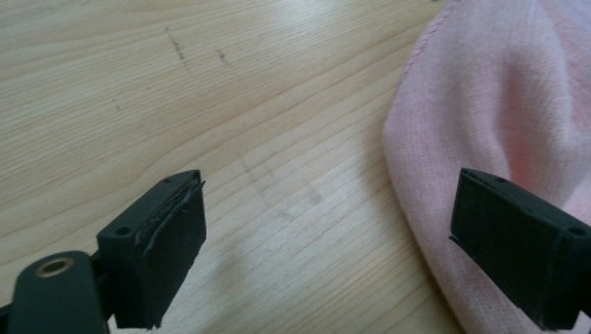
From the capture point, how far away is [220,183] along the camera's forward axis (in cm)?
14.6

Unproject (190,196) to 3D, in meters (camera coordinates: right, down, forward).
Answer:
(-0.030, 0.009, 0.086)

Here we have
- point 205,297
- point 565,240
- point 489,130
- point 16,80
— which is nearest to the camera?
point 565,240

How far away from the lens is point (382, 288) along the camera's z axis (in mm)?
128

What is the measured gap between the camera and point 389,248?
5.34 inches

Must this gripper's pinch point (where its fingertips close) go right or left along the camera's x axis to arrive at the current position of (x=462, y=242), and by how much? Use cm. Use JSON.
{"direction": "right", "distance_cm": 4.3}

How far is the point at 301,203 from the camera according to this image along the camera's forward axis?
143 mm

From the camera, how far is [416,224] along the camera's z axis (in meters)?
0.14

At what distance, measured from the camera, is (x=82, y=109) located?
16.1 cm

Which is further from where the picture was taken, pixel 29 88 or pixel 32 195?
pixel 29 88

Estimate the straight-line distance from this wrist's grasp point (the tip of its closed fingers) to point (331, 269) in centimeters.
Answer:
4.1

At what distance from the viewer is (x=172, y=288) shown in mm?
76

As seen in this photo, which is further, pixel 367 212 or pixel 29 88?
pixel 29 88

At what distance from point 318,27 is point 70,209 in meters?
0.17

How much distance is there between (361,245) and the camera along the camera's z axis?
13.6 cm

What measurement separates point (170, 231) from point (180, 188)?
0.01 meters

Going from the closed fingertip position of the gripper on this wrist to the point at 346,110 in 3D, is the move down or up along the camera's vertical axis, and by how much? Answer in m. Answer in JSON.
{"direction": "up", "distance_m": 0.038}

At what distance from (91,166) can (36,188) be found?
0.98 inches

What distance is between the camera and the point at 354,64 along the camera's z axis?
0.18 m

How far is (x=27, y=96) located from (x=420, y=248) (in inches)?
8.54

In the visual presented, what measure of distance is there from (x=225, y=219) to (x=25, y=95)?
13.3 cm

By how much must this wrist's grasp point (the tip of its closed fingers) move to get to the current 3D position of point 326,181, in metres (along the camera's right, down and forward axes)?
(0.006, 0.000, 0.035)

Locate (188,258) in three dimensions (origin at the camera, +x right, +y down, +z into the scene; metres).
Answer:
(-0.030, 0.026, 0.086)

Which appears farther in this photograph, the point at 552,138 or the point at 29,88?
the point at 29,88

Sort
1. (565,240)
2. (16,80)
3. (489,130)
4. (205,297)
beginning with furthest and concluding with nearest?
(16,80) > (489,130) > (205,297) > (565,240)

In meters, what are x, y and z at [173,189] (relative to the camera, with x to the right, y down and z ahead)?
(-0.034, 0.006, 0.083)
